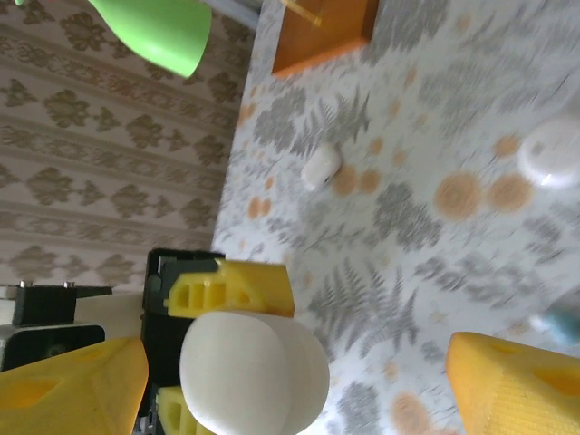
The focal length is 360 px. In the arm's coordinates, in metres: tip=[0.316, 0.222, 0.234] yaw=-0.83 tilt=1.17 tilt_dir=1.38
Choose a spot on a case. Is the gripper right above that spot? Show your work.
Case: pixel (254, 372)
Going straight down, the gripper lands: right of the picture
Error right in the picture ≈ -0.025 m
Error up in the picture ≈ -0.005 m
Picture right, in the arm's axes = (cos(yaw), sin(yaw)) = (cos(-0.83), sin(-0.83)) = (0.675, -0.738)
Picture up, in the arm's axes = (-sin(yaw), cos(yaw)) = (0.738, 0.675)
Move = error right · picture right + error up · picture up = -0.025 · (0.675, -0.738) + (-0.005) · (0.738, 0.675) = (-0.021, 0.015) m
Goal = tip + move = (0.316, 0.222) + (-0.021, 0.015) = (0.295, 0.237) m
Distance to move = √((-0.021)² + 0.015²) = 0.026 m
Lined up (within 0.02 m)? 0.026 ≥ 0.02, so no
